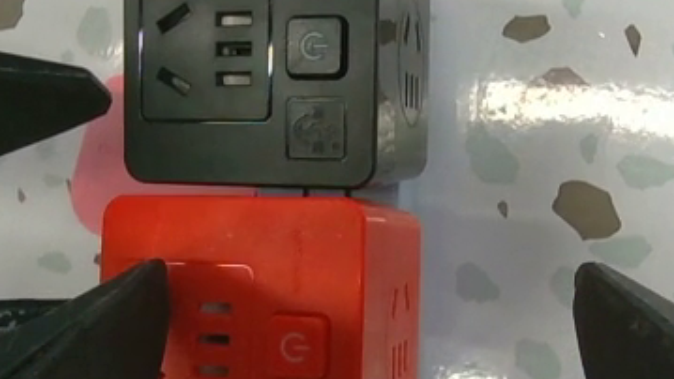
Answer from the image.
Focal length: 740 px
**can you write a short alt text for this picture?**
two cube-shaped power sockets sit next to each other on a speckled surface, with dark gripper fingers at the edges.

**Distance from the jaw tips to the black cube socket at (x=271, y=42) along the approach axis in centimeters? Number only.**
4.2

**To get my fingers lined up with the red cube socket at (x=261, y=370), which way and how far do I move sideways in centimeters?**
left by 2.2

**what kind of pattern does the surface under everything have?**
it's pale and shiny with scattered brown and grey-green chips, like terrazzo.

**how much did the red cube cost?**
can't tell from a photo

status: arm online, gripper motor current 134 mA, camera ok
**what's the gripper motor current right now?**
134 mA

